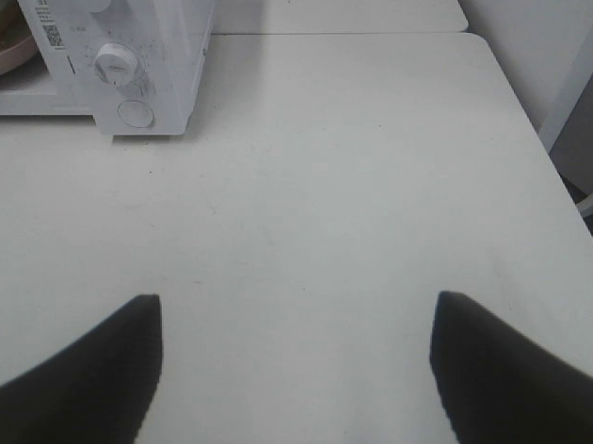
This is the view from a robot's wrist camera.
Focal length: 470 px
Judging by eye, the point at (89, 147) is 52.6 cm from the camera.
Going straight from the point at (158, 29) to the point at (35, 234) covers 22.3 cm.
Of the point at (196, 296) and the point at (134, 211), the one with the larger depth is the point at (134, 211).
Of the point at (11, 14) and the point at (331, 240), the more remote from the camera is the point at (11, 14).
